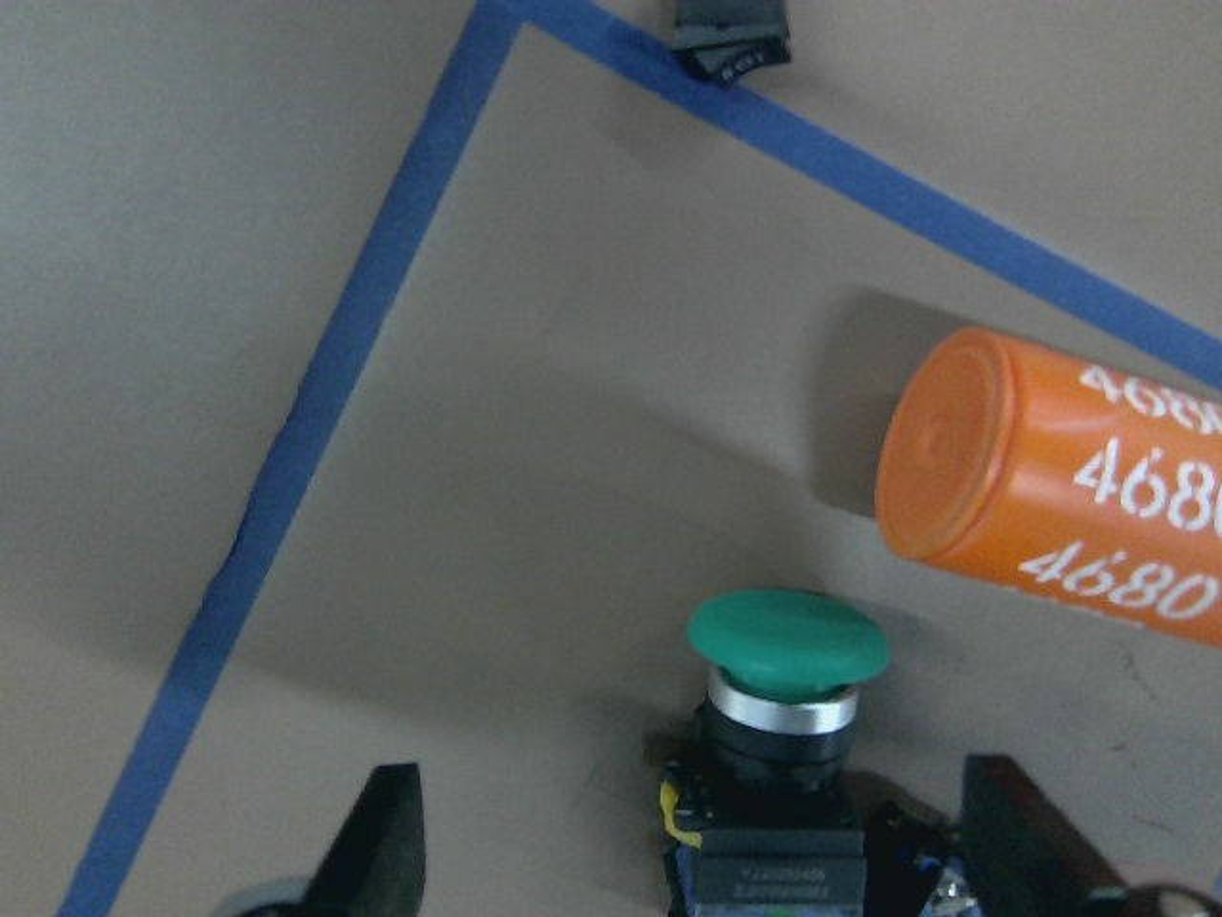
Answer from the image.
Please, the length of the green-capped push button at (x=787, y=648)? around 1.4 inches
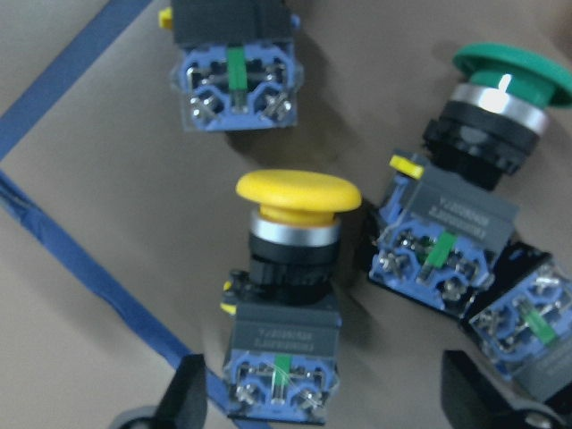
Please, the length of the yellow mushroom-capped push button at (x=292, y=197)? around 1.4 inches
